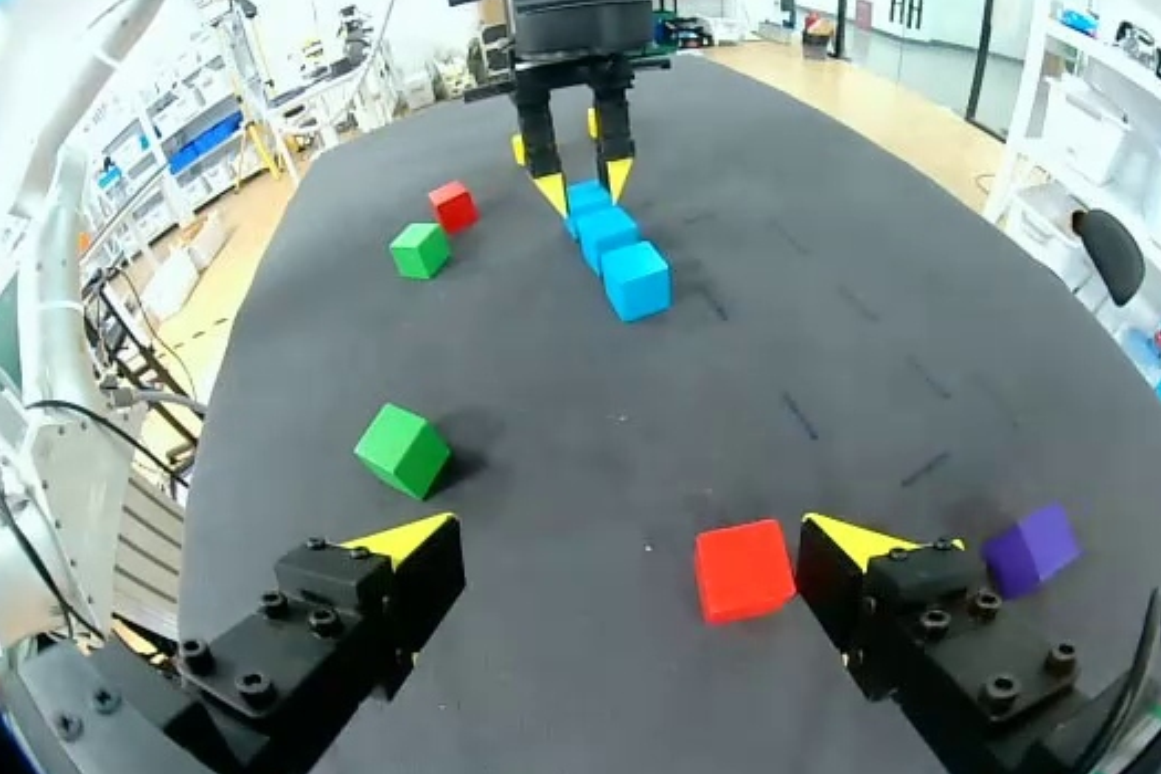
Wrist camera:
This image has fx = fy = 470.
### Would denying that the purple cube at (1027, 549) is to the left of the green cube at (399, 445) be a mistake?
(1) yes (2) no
(2) no

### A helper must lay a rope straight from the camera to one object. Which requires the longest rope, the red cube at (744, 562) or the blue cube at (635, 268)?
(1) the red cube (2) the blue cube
(2) the blue cube

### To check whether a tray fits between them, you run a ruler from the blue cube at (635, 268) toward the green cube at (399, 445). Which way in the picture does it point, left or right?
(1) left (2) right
(1) left

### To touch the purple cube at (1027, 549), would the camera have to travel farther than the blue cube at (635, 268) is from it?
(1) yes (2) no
(2) no

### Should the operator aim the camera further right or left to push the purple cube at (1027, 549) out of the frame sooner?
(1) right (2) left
(2) left

